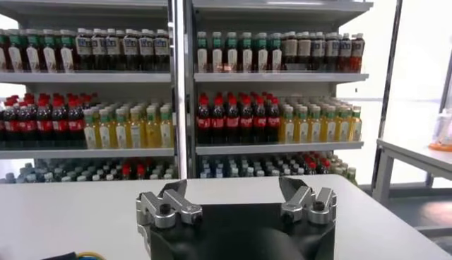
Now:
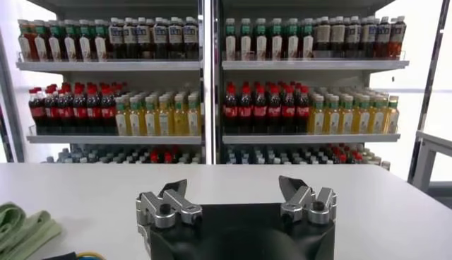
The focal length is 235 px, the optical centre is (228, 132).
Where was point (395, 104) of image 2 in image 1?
[358, 113]
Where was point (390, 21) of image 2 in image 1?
[350, 37]
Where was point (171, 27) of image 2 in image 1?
[142, 39]
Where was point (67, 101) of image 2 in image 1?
[30, 114]
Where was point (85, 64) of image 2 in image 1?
[51, 75]
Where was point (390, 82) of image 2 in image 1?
[353, 93]
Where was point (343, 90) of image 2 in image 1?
[311, 100]
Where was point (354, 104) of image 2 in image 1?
[321, 114]
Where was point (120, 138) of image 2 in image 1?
[89, 151]
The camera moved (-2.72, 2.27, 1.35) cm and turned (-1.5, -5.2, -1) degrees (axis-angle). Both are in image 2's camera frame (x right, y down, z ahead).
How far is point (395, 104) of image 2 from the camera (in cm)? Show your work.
Match in image 1: (358, 113)
Lens distortion: small
With the camera's turn undone = (358, 113) rotated by (1.5, 5.2, 1) degrees = (388, 108)
Disparity in x = 388 − 395 = -7 px, too small to triangulate
Estimated depth ≈ 113.5 cm
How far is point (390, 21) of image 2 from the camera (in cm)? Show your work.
Match in image 1: (350, 37)
Lens distortion: small
With the camera's turn undone = (350, 37) rotated by (1.5, 5.2, 1) degrees = (382, 27)
Disparity in x = 382 − 390 = -8 px, too small to triangulate
Estimated depth ≈ 110.2 cm
